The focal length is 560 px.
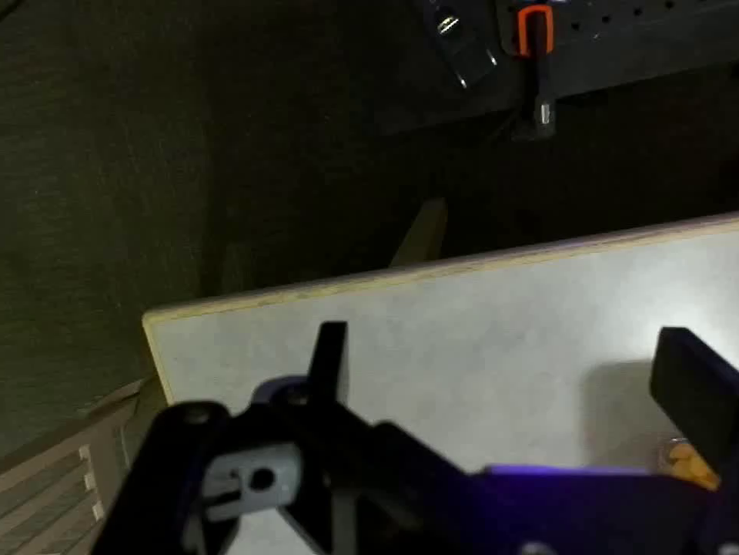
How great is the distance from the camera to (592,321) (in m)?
0.533

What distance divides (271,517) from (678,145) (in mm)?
1112

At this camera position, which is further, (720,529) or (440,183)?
(440,183)

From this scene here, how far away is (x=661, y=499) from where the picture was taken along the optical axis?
8.8cm

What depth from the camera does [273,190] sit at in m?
1.427

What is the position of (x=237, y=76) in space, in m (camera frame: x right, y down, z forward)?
(-0.314, -0.480, 1.374)

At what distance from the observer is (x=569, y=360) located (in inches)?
21.52

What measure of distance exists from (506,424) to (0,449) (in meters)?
1.873

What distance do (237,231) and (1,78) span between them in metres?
0.719

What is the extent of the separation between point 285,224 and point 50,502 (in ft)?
2.544

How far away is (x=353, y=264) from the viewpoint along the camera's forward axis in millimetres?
1433

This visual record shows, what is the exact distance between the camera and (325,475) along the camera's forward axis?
9.9 cm

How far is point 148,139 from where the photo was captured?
4.818 ft

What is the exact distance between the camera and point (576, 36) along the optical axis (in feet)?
1.612

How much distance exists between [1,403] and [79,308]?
0.459 meters

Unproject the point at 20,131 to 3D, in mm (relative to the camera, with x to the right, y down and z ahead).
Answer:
(-914, -383, 1542)

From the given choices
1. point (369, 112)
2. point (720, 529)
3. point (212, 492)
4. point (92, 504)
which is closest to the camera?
point (720, 529)

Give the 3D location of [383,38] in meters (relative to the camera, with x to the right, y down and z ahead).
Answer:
(0.014, -0.223, 0.527)

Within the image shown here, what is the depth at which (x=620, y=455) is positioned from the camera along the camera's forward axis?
56.1 cm

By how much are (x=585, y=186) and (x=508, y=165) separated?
18.1 cm

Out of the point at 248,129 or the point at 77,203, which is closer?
the point at 248,129

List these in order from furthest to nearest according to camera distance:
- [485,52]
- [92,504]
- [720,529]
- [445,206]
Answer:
1. [445,206]
2. [92,504]
3. [485,52]
4. [720,529]

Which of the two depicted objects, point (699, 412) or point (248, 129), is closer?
point (699, 412)
